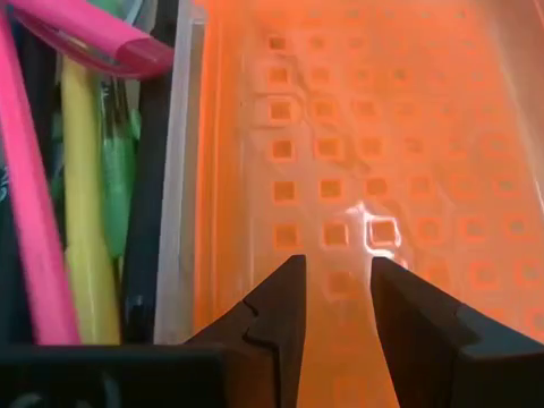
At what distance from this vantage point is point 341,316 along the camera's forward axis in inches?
4.85

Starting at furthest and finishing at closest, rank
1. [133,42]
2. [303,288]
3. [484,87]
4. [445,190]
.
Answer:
[484,87]
[445,190]
[133,42]
[303,288]

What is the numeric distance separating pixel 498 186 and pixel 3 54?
181 mm

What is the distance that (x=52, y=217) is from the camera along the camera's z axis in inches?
3.73

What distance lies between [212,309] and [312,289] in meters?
0.034

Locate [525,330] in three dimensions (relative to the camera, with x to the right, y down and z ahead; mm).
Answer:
(96, 48, 131)

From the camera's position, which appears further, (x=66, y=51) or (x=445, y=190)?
(x=445, y=190)

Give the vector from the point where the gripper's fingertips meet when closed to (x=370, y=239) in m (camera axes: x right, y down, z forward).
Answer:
(0.016, -0.006, 0.027)

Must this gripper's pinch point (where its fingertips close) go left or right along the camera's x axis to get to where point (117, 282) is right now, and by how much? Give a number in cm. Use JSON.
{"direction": "left", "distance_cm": 6.0}

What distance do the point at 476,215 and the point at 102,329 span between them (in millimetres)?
137

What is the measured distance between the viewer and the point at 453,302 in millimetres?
72

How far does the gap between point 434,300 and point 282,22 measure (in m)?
0.142

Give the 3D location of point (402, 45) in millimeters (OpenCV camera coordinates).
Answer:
(62, -75, 170)

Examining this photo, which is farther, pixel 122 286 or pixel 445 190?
pixel 445 190

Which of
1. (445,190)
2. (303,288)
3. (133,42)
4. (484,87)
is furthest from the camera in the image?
(484,87)

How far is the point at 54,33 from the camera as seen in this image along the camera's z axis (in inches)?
4.69

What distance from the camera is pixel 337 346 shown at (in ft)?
0.392

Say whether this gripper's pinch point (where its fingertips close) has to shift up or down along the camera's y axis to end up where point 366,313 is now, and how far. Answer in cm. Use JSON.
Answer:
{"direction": "down", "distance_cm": 1.9}

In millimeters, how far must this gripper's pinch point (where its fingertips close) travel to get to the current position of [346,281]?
23

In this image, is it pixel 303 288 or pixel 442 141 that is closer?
pixel 303 288

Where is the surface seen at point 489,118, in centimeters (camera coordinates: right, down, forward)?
(10.0, -4.0, 16.2)

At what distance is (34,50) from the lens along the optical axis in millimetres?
120

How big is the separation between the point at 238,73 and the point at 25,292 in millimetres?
107

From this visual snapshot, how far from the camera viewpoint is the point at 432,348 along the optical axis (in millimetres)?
64

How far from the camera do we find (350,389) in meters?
0.115

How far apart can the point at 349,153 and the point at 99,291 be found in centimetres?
10.0

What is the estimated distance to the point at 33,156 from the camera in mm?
100
